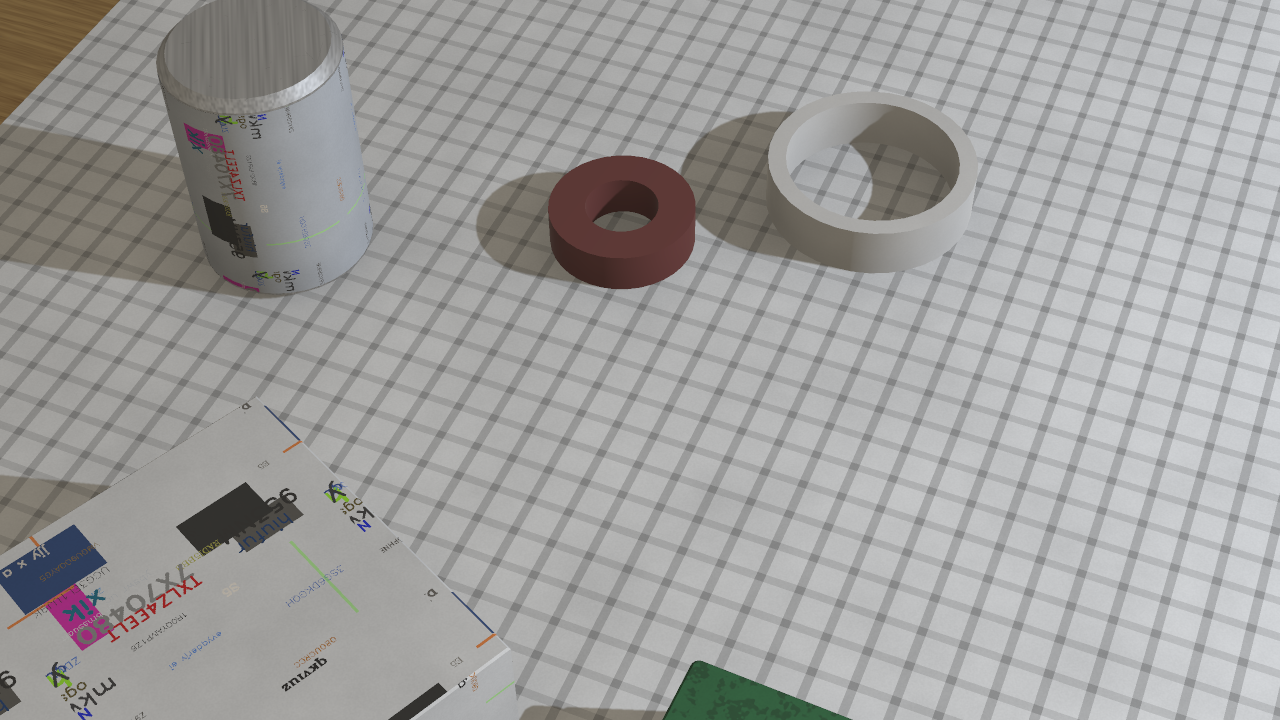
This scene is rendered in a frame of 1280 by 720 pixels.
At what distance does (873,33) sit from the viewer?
919mm

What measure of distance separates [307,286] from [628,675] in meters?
0.23

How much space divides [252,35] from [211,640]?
26.0 centimetres

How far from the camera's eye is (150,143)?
872 mm

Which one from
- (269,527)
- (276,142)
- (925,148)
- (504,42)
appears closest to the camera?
(269,527)

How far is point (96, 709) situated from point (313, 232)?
0.816 ft

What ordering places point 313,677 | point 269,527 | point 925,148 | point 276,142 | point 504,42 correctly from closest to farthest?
1. point 313,677
2. point 269,527
3. point 276,142
4. point 925,148
5. point 504,42

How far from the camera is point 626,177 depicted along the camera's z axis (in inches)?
32.51

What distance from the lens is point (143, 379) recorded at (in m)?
0.78

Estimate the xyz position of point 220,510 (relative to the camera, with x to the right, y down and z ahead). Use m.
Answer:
(-0.145, 0.052, 0.650)

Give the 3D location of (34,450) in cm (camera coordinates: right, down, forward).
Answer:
(-24.3, 3.6, 75.2)

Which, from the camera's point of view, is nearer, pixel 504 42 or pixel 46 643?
pixel 46 643

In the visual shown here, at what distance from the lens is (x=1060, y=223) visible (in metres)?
0.83

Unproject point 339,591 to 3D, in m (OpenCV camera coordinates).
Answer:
(-0.100, 0.077, 0.627)

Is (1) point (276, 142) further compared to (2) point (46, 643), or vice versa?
(1) point (276, 142)

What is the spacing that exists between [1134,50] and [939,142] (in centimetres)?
13.4

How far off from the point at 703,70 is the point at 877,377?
207mm

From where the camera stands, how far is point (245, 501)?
2.140 feet

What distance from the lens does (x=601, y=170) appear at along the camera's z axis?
0.83m

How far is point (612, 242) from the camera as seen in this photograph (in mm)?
799

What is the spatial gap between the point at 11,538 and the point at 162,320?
120mm

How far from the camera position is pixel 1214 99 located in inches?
34.80
